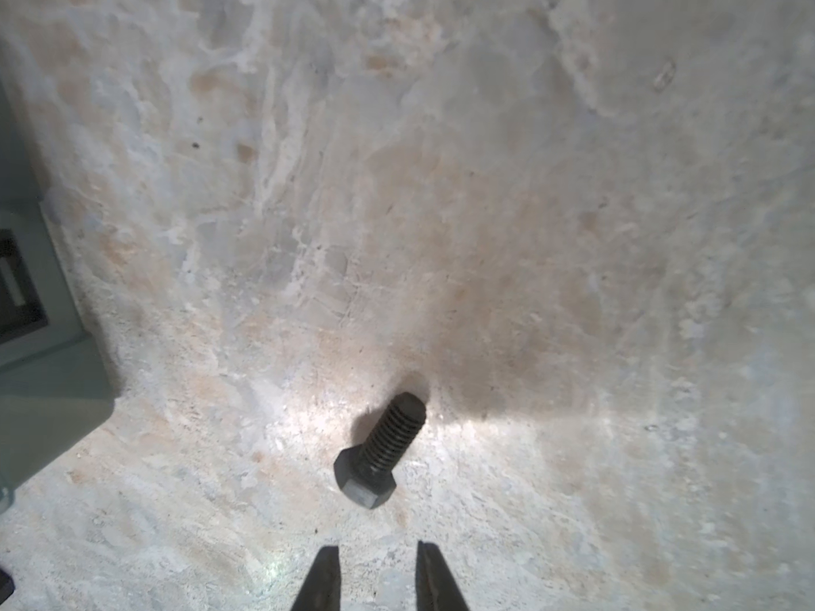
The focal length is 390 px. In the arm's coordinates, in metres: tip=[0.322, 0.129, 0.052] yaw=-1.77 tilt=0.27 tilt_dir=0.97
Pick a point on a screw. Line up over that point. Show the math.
Screw: at (364, 465)
Going straight down, the gripper lands at: (392, 496)
Error right in the picture ≈ -0.008 m
Error up in the picture ≈ 0.010 m
Picture right, in the arm's axes = (cos(yaw), sin(yaw)) = (cos(-1.77), sin(-1.77)) = (-0.198, -0.980)
Picture up, in the arm's axes = (-sin(yaw), cos(yaw)) = (0.980, -0.198)
Move = error right · picture right + error up · picture up = -0.008 · (-0.198, -0.980) + 0.010 · (0.980, -0.198) = (0.011, 0.006) m
Target = tip + move = (0.322, 0.129) + (0.011, 0.006) = (0.333, 0.135) m
Distance to move = √(0.011² + 0.006²) = 0.013 m
Lined up before moving (within 0.02 m)? 0.013 < 0.02, so yes
